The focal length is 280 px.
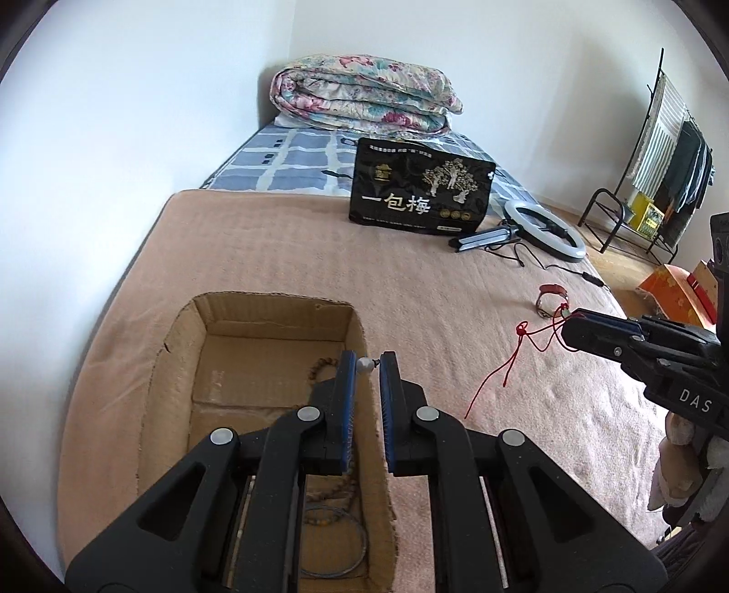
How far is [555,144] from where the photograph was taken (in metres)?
1.41

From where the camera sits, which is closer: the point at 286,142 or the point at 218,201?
the point at 218,201

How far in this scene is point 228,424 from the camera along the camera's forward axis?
0.21 m

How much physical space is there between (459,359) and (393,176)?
0.29 m

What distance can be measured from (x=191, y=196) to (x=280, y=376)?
40.0cm

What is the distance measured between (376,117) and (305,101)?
27.3cm

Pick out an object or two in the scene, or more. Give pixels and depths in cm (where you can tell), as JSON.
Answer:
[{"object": "small pearl stud", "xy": [364, 363]}, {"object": "cardboard box", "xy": [182, 365], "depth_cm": 21.4}, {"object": "thin metal bangle", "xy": [339, 543]}]

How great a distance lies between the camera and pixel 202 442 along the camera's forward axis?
6.1 cm

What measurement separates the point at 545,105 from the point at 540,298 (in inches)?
65.96

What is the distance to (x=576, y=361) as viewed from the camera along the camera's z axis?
0.33m

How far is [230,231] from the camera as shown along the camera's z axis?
407 millimetres

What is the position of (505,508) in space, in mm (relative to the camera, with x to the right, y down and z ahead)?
(36, 57, 49)

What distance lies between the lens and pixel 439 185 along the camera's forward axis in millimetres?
429

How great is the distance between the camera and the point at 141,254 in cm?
33.3

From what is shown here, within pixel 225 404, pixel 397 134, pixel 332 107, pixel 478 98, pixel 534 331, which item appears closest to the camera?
pixel 225 404

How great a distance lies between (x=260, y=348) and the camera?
0.27 m

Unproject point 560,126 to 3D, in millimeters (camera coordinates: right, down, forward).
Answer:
(1306, -1078, 1309)

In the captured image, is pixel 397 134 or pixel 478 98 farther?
pixel 478 98
